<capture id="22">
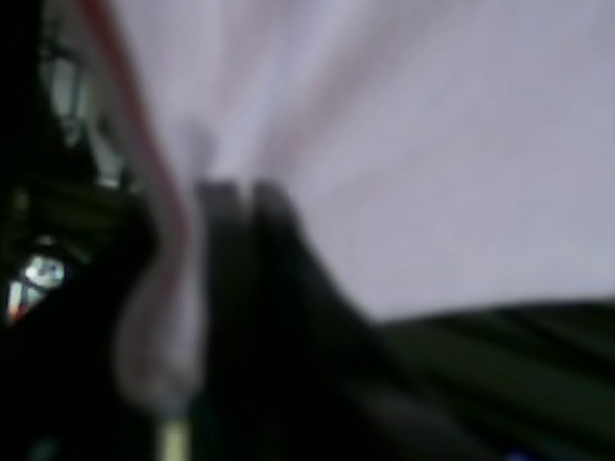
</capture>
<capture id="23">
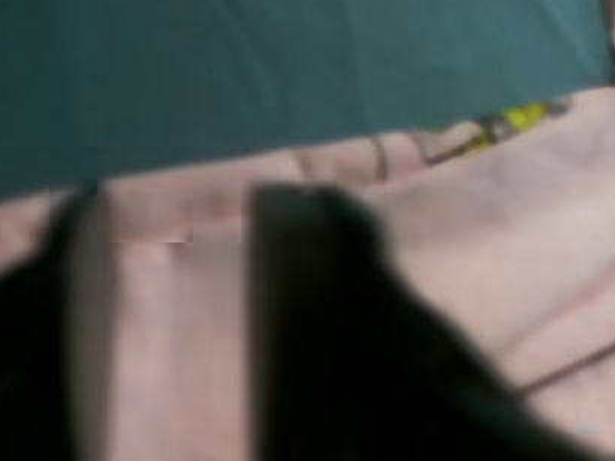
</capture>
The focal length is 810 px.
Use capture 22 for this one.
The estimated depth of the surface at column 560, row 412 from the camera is 344 millimetres.
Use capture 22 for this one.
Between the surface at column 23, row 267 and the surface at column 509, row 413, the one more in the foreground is the surface at column 509, row 413.
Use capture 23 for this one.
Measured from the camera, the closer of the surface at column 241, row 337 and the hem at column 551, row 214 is the surface at column 241, row 337.
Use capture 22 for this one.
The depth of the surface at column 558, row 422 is 344 millimetres.
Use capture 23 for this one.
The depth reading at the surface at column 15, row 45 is 209 millimetres.
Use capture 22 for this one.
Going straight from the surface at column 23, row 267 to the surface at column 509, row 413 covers 599 millimetres.
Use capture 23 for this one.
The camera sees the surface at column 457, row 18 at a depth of 373 millimetres.
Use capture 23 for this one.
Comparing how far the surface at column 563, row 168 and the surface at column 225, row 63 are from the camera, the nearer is the surface at column 225, row 63.
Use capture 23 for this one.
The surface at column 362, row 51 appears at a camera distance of 320 millimetres.
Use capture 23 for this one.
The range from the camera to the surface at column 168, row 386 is 221 millimetres.
